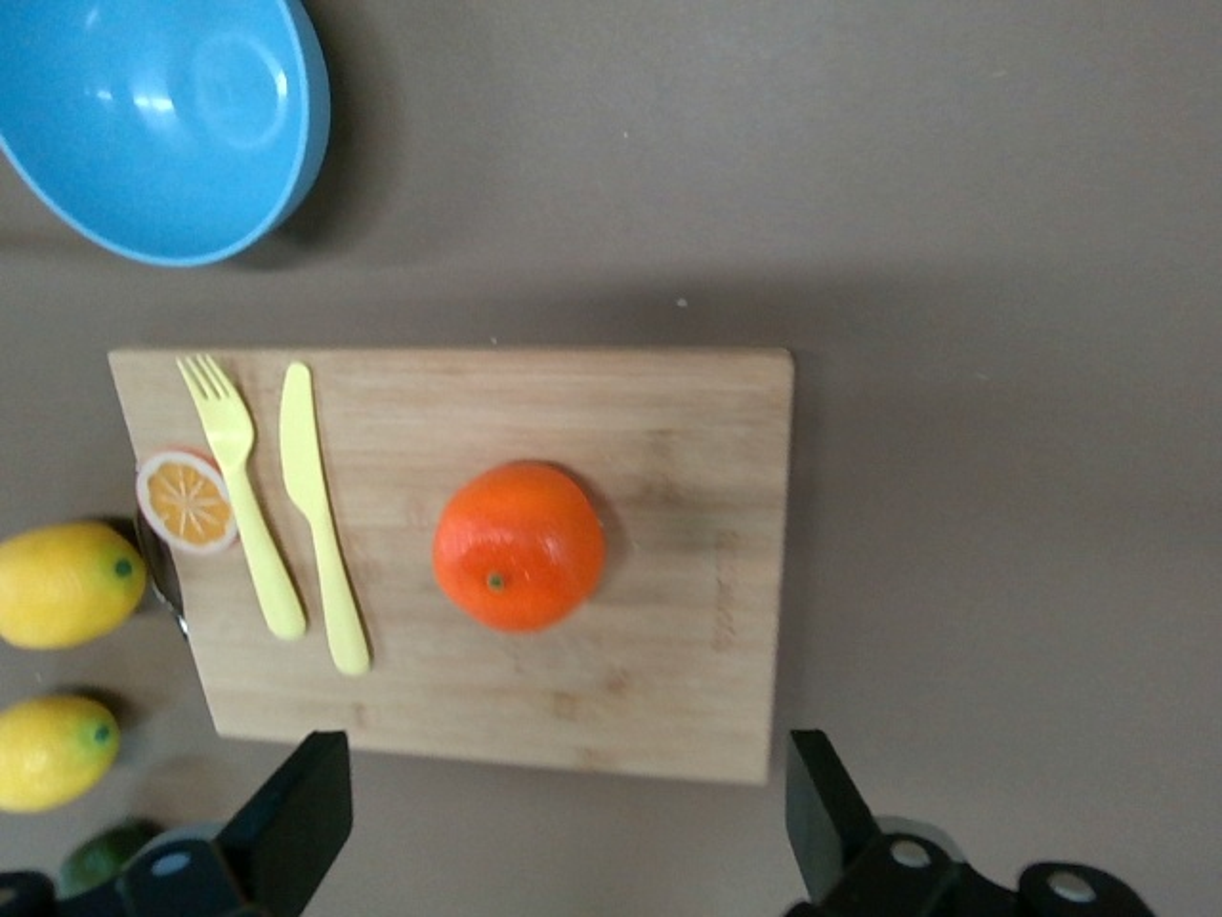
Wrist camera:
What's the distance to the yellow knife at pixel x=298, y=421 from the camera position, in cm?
36 cm.
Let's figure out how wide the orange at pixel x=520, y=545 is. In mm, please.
74 mm.
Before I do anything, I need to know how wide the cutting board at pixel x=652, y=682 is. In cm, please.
26 cm.
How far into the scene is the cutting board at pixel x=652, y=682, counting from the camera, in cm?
39 cm.
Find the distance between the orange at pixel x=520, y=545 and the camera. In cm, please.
31 cm.
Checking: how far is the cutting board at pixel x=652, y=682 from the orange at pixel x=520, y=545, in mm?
131 mm.
